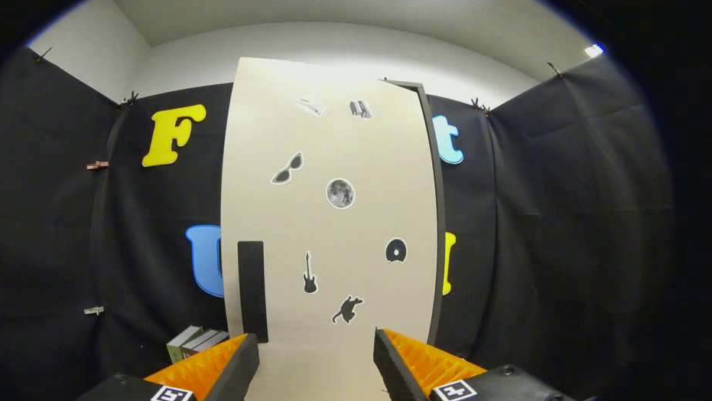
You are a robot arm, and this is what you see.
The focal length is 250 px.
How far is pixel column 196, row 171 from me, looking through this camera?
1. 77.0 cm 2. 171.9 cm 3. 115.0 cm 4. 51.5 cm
1. 77.0 cm
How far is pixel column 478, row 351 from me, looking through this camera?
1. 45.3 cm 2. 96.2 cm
2. 96.2 cm
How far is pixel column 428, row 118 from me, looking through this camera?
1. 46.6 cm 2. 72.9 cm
1. 46.6 cm
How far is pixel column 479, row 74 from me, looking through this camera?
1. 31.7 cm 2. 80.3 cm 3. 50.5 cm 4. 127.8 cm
4. 127.8 cm
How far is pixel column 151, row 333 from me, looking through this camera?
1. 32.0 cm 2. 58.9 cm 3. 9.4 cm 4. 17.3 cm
2. 58.9 cm
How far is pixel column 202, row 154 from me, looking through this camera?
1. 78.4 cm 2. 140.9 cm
1. 78.4 cm
